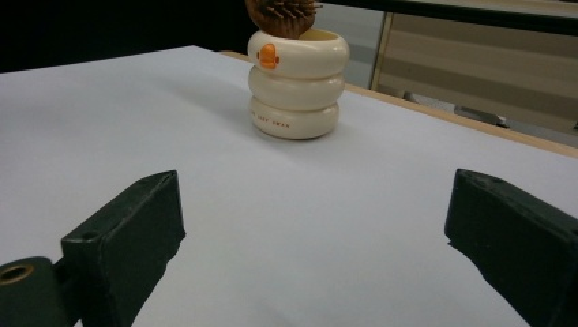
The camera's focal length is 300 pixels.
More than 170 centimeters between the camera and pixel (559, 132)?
no

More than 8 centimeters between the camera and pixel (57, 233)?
yes

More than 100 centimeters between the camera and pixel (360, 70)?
yes

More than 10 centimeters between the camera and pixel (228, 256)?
yes

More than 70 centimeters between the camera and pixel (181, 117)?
no

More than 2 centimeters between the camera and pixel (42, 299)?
yes

